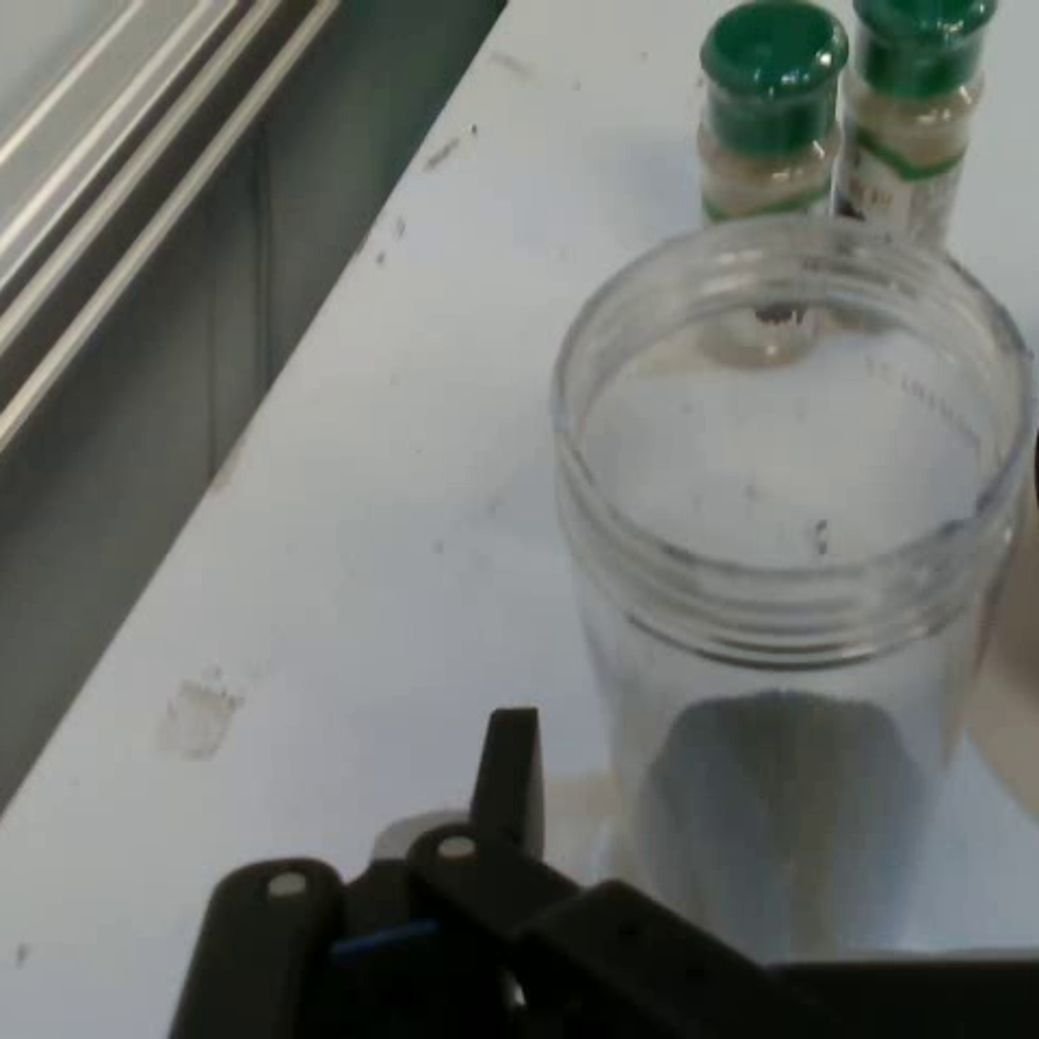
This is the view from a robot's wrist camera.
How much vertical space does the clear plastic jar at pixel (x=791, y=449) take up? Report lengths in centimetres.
approx. 18.1cm
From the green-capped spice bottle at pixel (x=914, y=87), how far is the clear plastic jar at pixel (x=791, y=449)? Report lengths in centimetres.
approx. 19.1cm
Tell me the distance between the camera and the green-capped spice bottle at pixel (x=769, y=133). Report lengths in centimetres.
approx. 33.8cm
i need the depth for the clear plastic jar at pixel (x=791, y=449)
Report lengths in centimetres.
approx. 19.7cm
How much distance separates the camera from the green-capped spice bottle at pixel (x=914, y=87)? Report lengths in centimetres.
approx. 34.7cm
